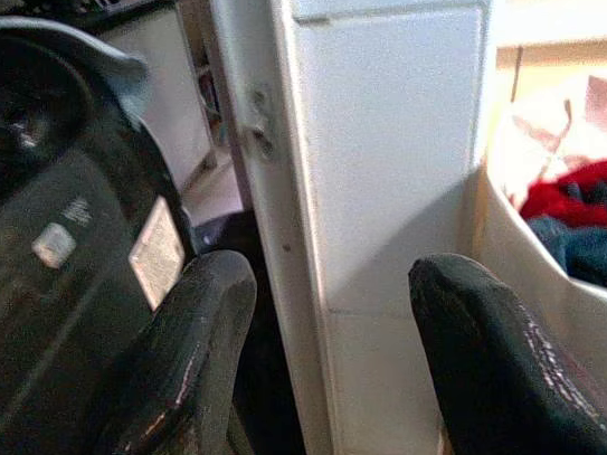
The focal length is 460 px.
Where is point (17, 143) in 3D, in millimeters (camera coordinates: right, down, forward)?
(-150, -44, 232)

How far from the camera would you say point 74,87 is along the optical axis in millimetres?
242

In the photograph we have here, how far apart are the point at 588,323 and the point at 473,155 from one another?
0.148 m

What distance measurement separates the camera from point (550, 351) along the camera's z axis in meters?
0.062

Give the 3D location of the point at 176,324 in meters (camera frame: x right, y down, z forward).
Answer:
(-0.020, 0.015, 0.069)

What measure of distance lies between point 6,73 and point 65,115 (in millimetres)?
46

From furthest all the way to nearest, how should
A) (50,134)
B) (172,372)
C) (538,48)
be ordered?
(538,48) → (50,134) → (172,372)

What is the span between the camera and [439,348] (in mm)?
88

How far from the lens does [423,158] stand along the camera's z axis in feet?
1.136

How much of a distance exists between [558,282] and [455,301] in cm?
19.9

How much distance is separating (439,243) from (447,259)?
1.007 feet

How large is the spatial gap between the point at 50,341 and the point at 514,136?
1.279 ft

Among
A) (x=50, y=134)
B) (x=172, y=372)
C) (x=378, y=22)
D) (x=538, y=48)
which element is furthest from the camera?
(x=538, y=48)

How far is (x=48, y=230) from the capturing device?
0.640 feet

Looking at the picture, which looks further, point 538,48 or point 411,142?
point 538,48

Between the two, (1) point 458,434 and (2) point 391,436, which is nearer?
(1) point 458,434

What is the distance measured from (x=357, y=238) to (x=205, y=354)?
34.2cm

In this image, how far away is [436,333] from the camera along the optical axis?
0.293 ft

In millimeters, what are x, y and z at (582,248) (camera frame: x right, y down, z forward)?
(162, 13, 262)

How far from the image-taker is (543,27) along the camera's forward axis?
1.538ft

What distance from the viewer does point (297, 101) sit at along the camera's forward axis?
0.328 meters

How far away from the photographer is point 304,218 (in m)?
0.391

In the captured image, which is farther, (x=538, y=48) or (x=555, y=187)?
(x=538, y=48)
